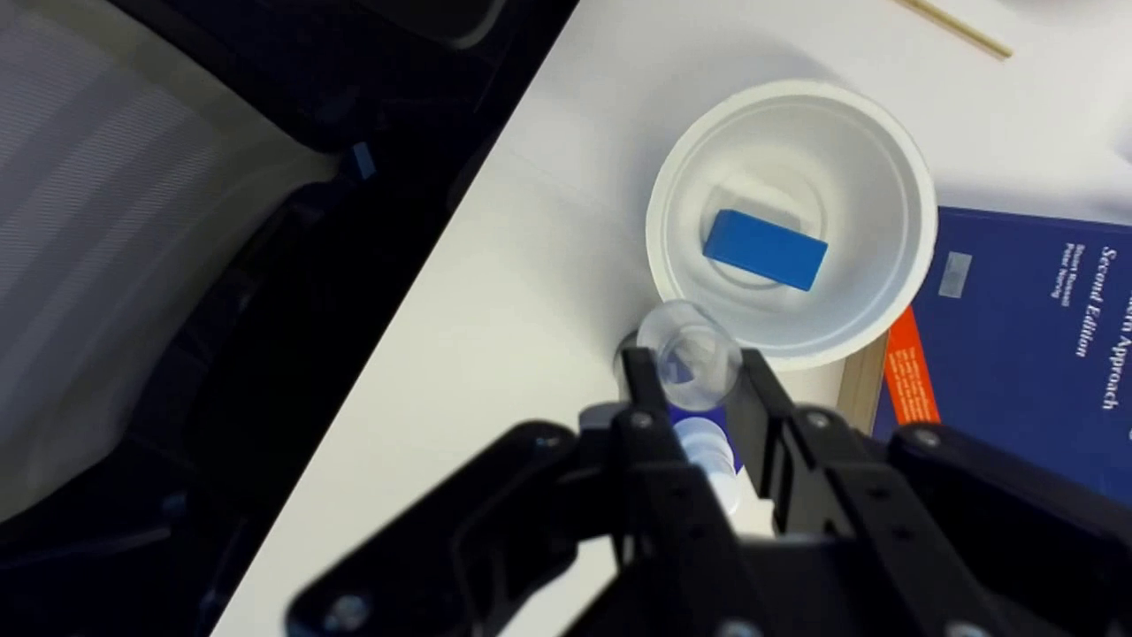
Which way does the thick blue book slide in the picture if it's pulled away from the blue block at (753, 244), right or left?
right
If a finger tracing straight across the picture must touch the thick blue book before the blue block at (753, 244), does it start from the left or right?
right
